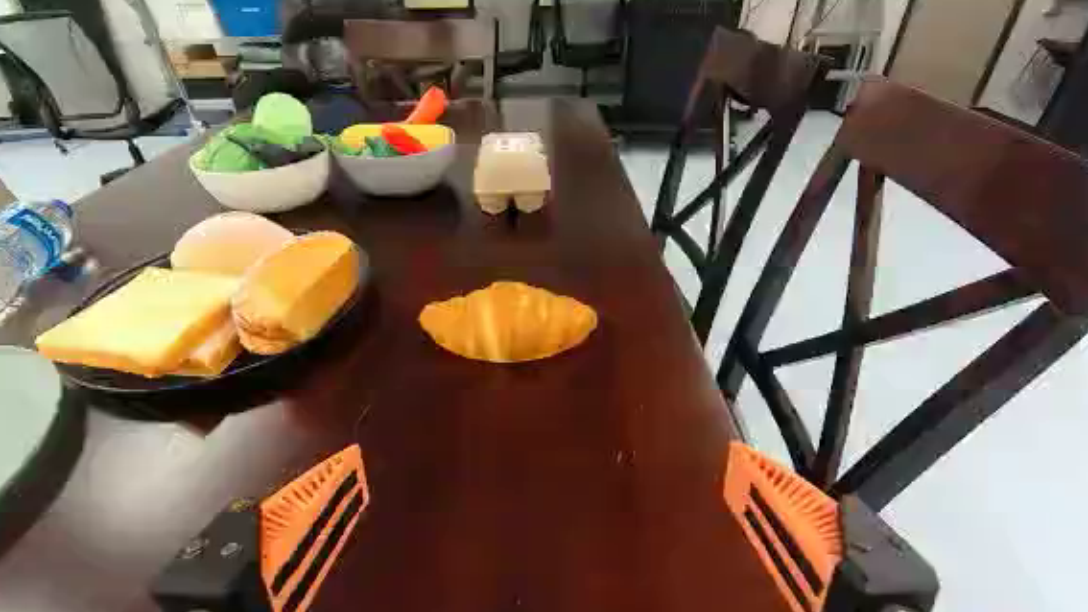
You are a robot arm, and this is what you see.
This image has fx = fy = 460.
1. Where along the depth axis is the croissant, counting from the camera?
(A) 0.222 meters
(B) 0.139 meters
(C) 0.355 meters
C
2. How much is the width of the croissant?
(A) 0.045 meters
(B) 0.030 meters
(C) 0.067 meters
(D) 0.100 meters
C
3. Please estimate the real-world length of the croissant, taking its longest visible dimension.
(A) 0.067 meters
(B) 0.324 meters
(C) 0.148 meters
C
